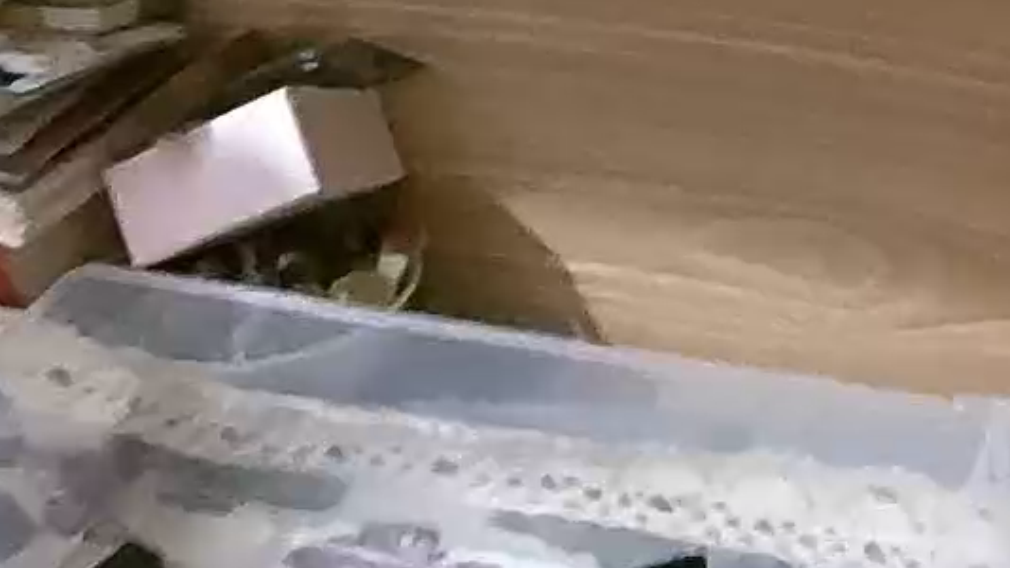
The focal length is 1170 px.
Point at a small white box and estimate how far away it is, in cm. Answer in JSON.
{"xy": [294, 148], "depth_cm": 33.7}
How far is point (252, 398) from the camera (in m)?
0.341
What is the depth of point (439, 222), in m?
0.416
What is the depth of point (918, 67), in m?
0.333
